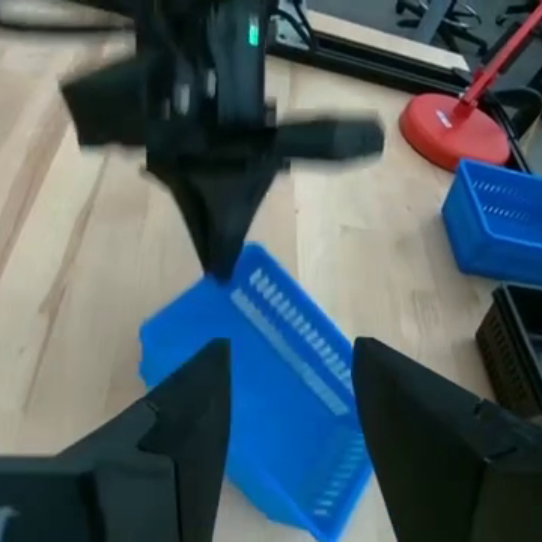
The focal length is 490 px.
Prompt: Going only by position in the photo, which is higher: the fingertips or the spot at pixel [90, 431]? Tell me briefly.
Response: The fingertips are higher in the photo.

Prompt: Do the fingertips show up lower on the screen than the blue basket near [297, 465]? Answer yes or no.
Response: No.

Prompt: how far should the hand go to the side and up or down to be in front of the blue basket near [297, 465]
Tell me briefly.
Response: Translate 2.2 cm to the right and 17.2 cm down.

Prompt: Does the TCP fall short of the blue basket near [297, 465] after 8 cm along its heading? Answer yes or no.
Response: yes

